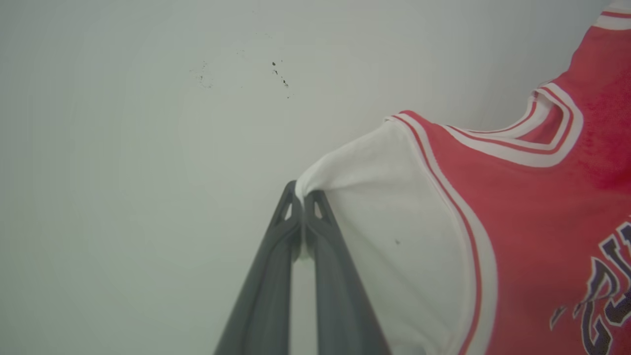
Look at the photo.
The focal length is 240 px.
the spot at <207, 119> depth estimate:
0.32 m.
